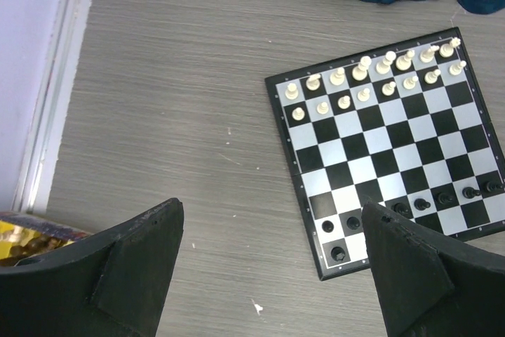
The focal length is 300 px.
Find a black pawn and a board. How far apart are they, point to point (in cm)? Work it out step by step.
Black pawn: pixel (422, 205), depth ≈ 38.6 cm
Board: pixel (391, 151), depth ≈ 40.5 cm
Difference across the image ≈ 7.8 cm
Depth difference = 40.5 − 38.6 = 1.9 cm
Total distance = √(difference across the image² + depth difference²) = √(7.8² + 1.9²) = 8.0 cm
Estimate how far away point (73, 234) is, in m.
0.387
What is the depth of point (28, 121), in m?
0.464
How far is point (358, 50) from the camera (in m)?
0.436
